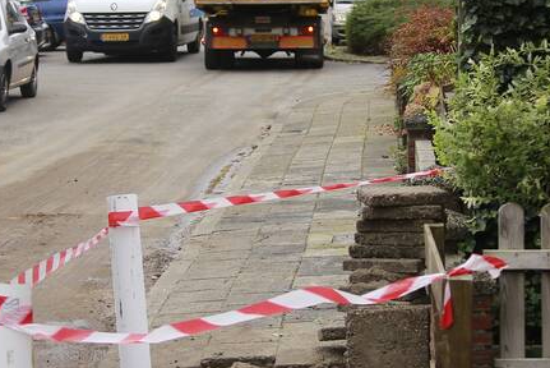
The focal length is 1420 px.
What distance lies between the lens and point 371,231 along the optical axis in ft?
21.5

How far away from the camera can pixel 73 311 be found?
863 centimetres

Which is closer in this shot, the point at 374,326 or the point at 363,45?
the point at 374,326

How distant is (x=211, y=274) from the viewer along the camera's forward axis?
360 inches

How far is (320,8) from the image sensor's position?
1087 inches

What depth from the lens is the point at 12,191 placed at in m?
13.5

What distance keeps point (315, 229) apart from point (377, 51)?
21500mm

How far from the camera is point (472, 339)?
5.16m

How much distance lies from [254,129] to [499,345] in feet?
42.6

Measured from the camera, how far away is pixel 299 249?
964 centimetres

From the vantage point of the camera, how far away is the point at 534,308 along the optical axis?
5.76 meters

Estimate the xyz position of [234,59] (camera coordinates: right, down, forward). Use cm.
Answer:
(-85, -260, 2950)

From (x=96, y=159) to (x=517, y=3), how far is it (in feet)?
30.4

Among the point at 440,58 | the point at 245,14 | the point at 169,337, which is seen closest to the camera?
the point at 169,337

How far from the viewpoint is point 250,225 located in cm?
1098

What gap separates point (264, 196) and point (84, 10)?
22.9 m

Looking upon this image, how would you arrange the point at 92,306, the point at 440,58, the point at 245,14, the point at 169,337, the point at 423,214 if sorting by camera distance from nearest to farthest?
the point at 169,337 < the point at 423,214 < the point at 92,306 < the point at 440,58 < the point at 245,14

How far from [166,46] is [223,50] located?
118 inches

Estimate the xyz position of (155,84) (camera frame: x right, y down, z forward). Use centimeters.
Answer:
(-211, -174, 2495)

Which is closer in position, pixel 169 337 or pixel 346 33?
pixel 169 337

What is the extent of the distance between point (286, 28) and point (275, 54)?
17.3 feet

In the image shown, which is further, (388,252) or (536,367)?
(388,252)

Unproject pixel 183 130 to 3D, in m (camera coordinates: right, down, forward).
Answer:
(-1.18, -0.68, 18.15)
